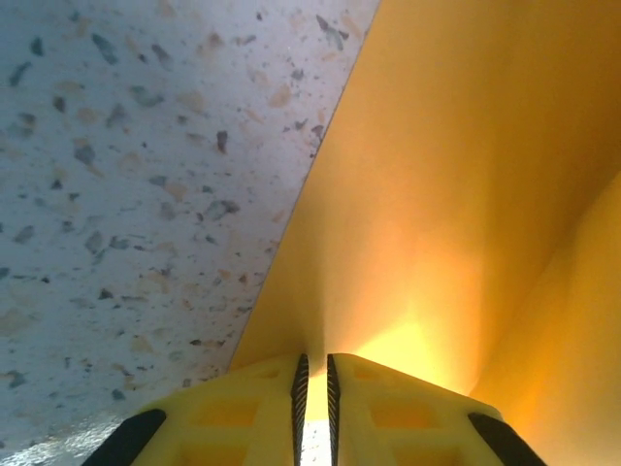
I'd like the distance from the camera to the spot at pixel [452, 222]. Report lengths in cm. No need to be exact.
9 centimeters.

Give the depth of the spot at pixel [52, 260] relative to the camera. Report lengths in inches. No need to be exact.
2 inches.

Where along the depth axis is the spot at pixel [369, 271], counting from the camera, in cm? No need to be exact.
9 centimeters.

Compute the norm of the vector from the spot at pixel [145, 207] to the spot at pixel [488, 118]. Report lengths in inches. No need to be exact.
3 inches.

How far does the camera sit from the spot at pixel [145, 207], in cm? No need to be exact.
6 centimeters.

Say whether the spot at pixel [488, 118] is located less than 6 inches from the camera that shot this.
Yes.

